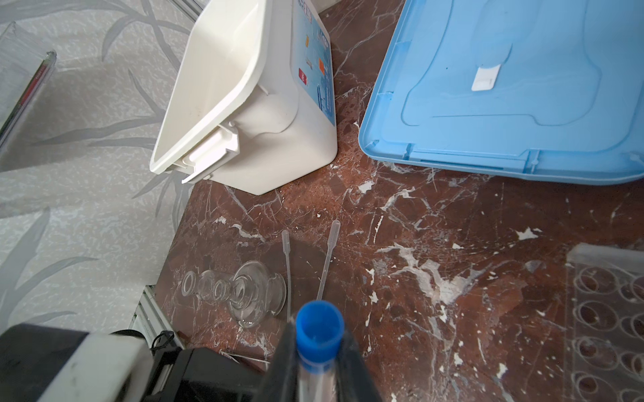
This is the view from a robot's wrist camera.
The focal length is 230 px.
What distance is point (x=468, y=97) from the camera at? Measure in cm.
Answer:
roughly 24.0 cm
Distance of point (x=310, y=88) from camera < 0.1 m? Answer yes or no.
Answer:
no
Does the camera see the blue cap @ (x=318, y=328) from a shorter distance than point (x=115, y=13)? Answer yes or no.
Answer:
yes
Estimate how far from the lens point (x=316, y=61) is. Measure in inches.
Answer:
roughly 13.1 in
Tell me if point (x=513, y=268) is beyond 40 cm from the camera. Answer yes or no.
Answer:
no
